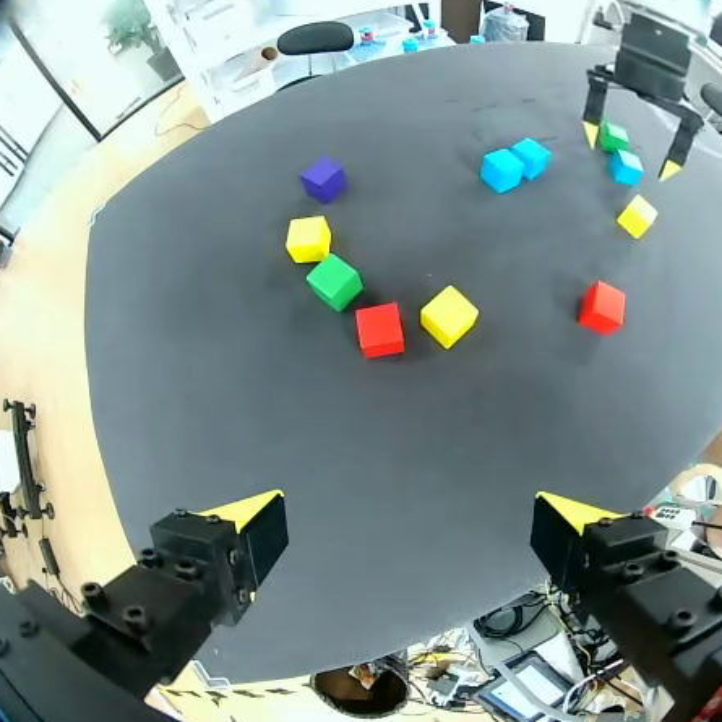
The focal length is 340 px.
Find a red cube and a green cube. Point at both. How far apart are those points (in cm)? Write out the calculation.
Red cube: pixel (380, 328), depth ≈ 24.0 cm
Green cube: pixel (333, 279), depth ≈ 25.0 cm
Gap in the image plane ≈ 5.4 cm
Depth gap = 25.0 - 24.0 = 1.0 cm
Distance = √(gap in the image plane² + depth gap²) = √(5.4² + 1.0²) = 5.5 cm
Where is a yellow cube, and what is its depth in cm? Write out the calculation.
Location: (448, 315)
Opposite edges: (431, 333), (465, 299)
Span in pixels = √((465 - 431)² + (333 - 299)²) = 48 px
Actual span ≈ 3.6 cm
Depth = focal length × actual span / span in pixels = 340 × 3.6 / 48 = 25.5 cm
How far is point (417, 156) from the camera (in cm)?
31.4
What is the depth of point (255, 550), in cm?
8.2
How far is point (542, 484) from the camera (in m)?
0.240
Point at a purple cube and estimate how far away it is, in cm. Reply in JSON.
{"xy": [325, 177], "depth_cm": 27.6}
